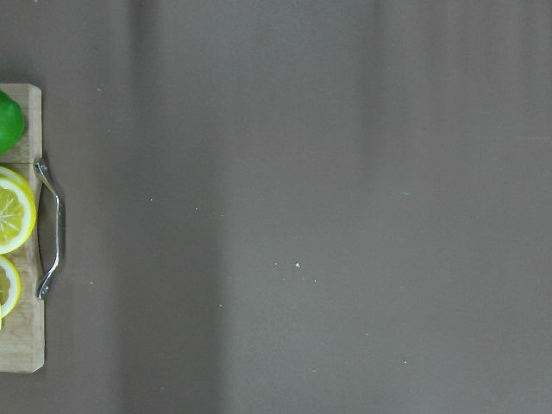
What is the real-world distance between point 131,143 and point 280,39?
152 mm

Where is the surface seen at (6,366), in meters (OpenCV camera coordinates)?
(-0.224, 0.134, 0.329)

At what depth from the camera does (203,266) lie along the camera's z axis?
0.338 meters

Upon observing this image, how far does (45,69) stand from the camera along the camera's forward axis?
33.5 centimetres

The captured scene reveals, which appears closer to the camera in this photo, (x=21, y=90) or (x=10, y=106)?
(x=10, y=106)

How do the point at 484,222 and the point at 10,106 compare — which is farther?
the point at 484,222

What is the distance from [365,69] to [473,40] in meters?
0.091

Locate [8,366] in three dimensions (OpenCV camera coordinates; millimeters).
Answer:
(-223, 133, 328)

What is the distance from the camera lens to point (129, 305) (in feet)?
1.119

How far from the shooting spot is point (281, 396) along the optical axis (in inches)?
13.43

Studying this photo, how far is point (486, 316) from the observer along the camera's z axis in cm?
33.4

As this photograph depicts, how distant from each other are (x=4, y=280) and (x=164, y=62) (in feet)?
0.723

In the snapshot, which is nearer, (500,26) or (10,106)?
(10,106)

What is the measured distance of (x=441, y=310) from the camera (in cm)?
33.5

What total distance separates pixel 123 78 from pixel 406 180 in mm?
251

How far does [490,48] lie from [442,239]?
161mm

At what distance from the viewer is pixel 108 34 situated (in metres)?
0.333

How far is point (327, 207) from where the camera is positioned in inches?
13.16

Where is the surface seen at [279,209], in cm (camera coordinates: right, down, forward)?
(0.2, 0.3, 33.5)

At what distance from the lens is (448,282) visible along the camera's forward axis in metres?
0.334

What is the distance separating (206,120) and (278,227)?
0.108 meters
